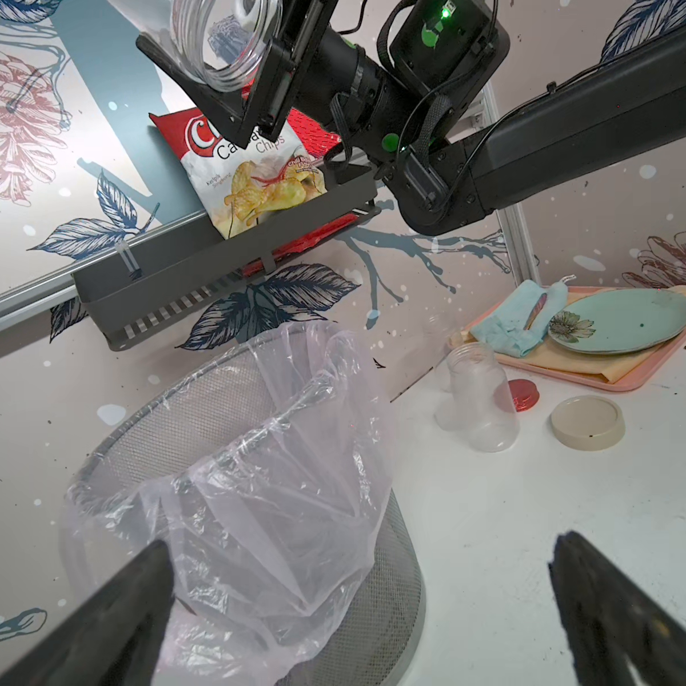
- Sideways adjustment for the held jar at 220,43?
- 9.2 cm left.
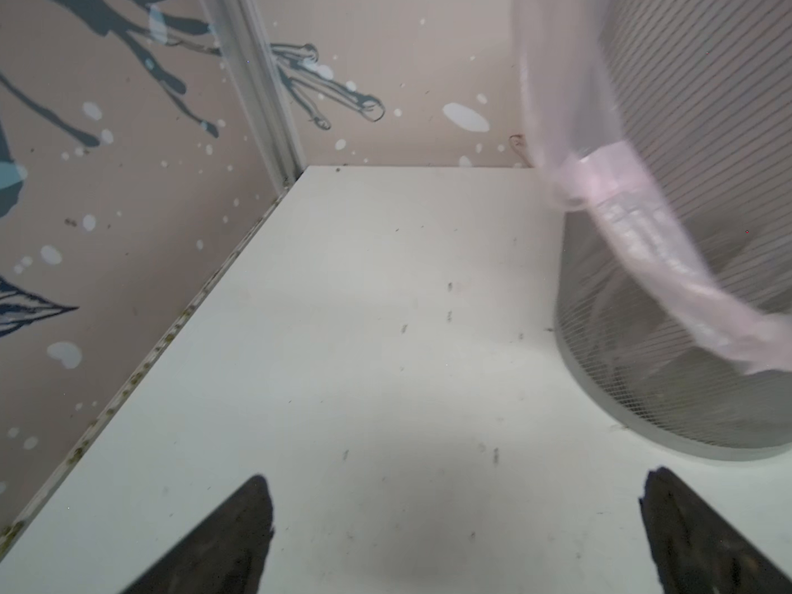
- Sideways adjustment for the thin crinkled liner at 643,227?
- 6.9 cm right.
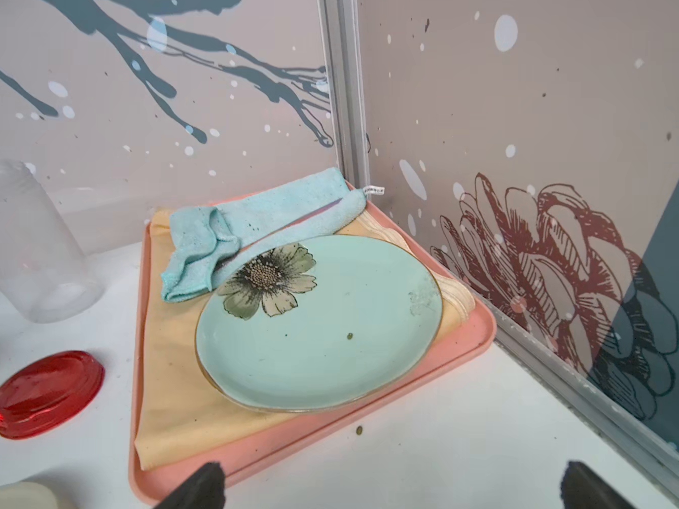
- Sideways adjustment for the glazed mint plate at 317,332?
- 6.2 cm left.
